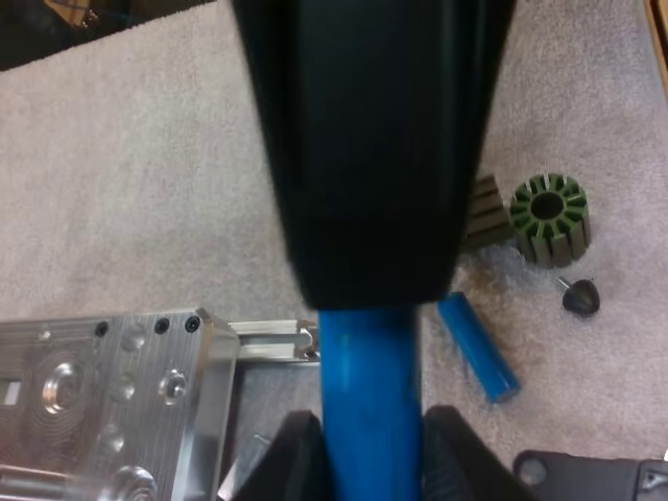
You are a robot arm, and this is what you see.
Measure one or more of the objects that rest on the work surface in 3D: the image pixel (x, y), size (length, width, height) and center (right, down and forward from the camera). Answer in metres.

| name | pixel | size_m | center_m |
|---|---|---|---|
| black plastic part | [581, 297] | [0.018, 0.017, 0.015] | [0.135, 0.027, 0.345] |
| green motor stator | [549, 212] | [0.043, 0.038, 0.039] | [0.123, -0.015, 0.357] |

